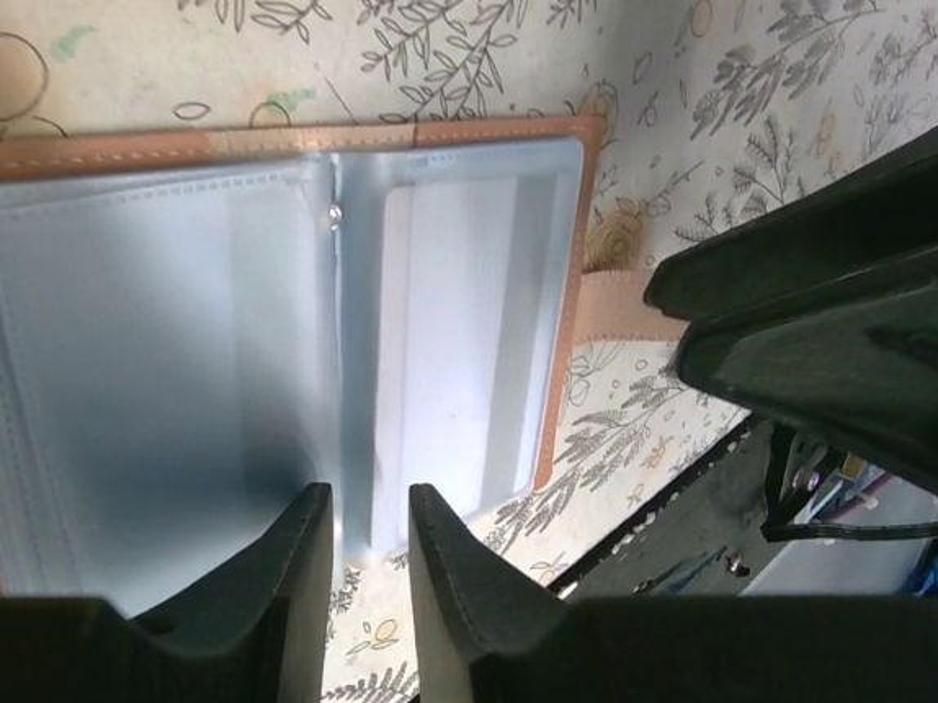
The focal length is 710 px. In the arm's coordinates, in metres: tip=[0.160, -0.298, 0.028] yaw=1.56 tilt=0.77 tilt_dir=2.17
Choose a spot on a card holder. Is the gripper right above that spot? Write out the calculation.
Card holder: pixel (232, 334)
Where the gripper would land: (340, 464)
Error right in the picture ≈ -0.021 m
Error up in the picture ≈ 0.036 m
Picture right, in the arm's axes = (cos(yaw), sin(yaw)) = (cos(1.56), sin(1.56)) = (0.011, 1.000)
Picture up, in the arm's axes = (-sin(yaw), cos(yaw)) = (-1.000, 0.011)
Move = error right · picture right + error up · picture up = -0.021 · (0.011, 1.000) + 0.036 · (-1.000, 0.011) = (-0.036, -0.021) m
Target = tip + move = (0.160, -0.298) + (-0.036, -0.021) = (0.124, -0.319) m
Length of the move = √((-0.036)² + (-0.021)²) = 0.042 m
Lined up (within 0.02 m)? 0.042 ≥ 0.02, so no
